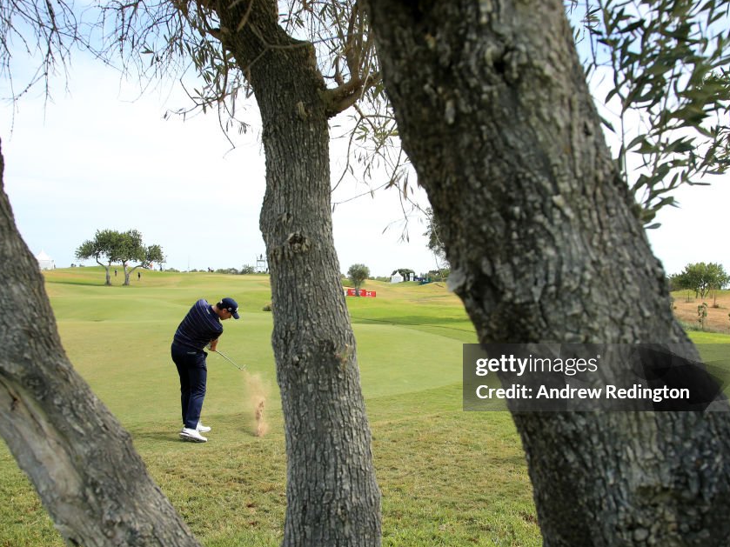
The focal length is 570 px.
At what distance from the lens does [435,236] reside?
3.79 m

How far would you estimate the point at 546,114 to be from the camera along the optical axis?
44.3 inches

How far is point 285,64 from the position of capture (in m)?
2.89

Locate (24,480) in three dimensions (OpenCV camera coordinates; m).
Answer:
(-3.05, 1.86, 5.15)

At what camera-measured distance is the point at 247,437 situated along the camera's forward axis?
6.55 metres

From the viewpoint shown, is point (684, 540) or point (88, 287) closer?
point (684, 540)

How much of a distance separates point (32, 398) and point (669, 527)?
181cm

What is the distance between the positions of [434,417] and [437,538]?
10.4 feet

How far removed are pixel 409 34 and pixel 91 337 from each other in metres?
13.5

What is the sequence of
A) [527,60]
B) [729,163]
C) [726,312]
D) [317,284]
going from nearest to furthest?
[527,60] → [729,163] → [317,284] → [726,312]

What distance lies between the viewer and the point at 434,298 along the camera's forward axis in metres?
32.3

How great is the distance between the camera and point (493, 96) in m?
1.12

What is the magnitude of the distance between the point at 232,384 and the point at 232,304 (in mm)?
3189

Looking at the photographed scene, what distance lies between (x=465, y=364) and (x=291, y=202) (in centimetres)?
680

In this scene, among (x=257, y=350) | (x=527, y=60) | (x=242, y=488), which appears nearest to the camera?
(x=527, y=60)

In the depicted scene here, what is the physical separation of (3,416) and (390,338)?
11.6m

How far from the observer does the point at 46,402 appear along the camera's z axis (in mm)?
1827

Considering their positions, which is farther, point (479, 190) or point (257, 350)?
point (257, 350)

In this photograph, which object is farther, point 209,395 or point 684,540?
point 209,395

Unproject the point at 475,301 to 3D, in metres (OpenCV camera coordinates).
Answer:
(0.24, 0.06, 1.23)

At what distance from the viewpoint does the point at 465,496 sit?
15.7 ft

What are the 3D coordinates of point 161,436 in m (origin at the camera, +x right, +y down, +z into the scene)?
(-2.31, 1.86, 6.49)

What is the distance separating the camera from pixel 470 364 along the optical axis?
8809 millimetres
